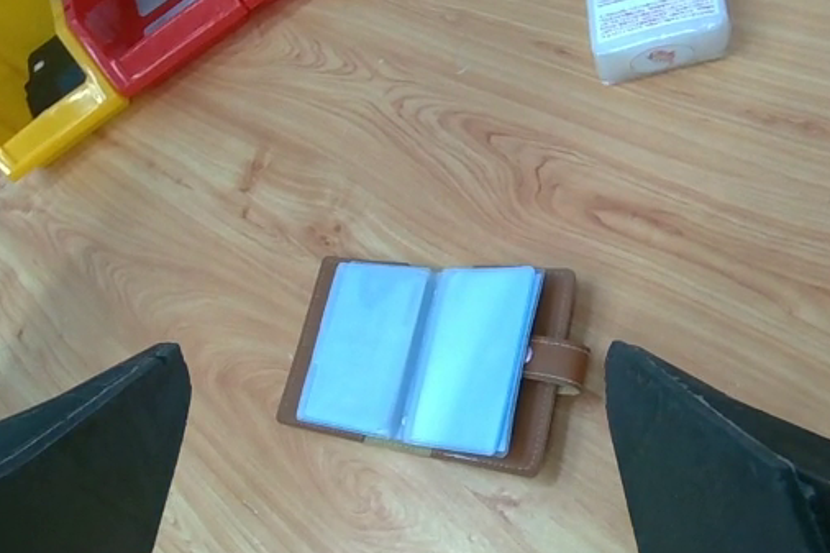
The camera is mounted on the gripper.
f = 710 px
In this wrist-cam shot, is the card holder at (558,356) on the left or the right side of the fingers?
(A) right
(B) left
A
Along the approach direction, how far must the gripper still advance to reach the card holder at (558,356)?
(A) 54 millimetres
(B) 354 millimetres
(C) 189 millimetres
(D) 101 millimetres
D
